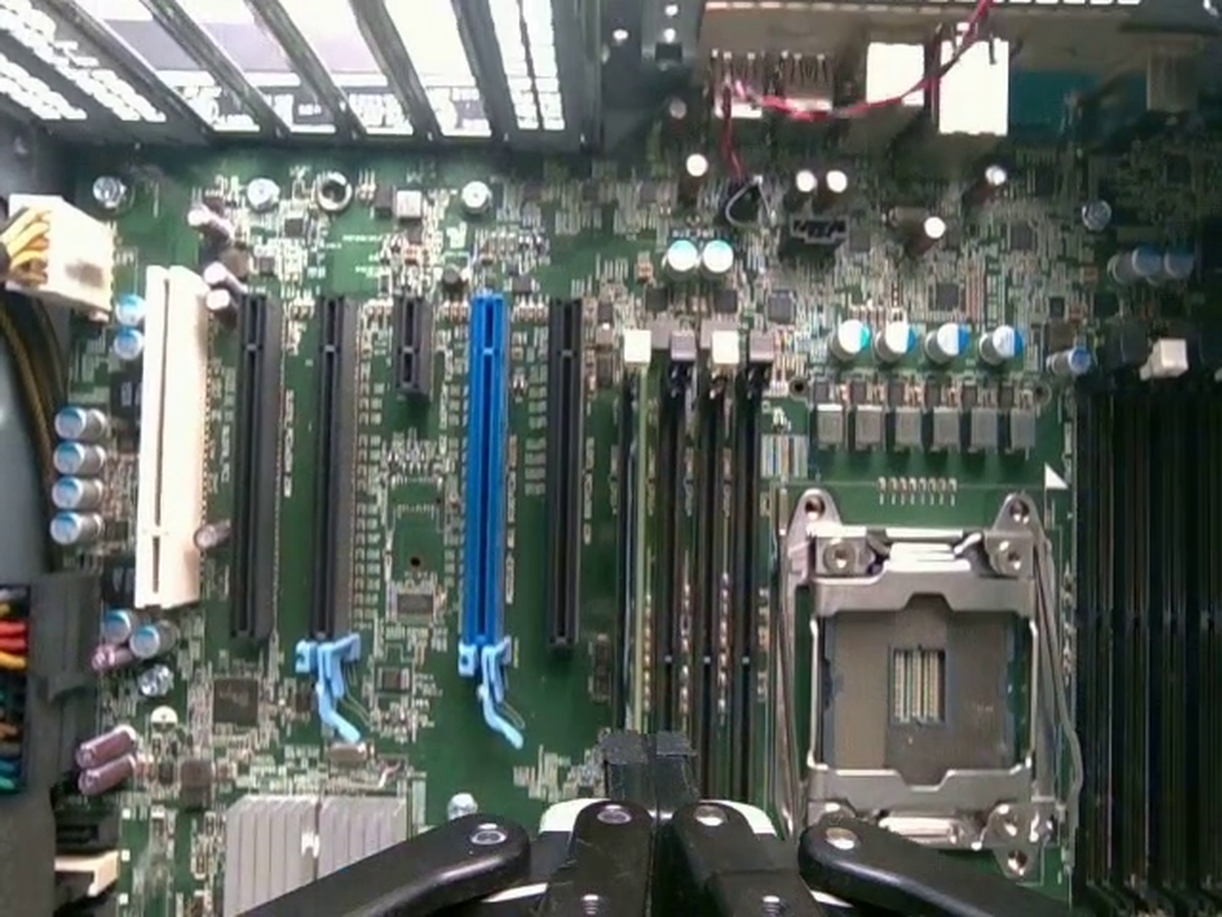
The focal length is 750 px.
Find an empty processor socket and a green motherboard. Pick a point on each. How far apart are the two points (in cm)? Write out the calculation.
Empty processor socket: pixel (915, 679), depth ≈ 20.1 cm
Green motherboard: pixel (421, 440), depth ≈ 20.4 cm
Offset in the image plane ≈ 14.8 cm
Depth offset = 20.4 − 20.1 = 0.3 cm
Total distance = √(offset in the image plane² + depth offset²) = √(14.8² + 0.3²) = 14.8 cm
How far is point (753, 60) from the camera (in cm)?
19.1
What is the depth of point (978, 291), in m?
0.207
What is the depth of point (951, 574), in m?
0.197
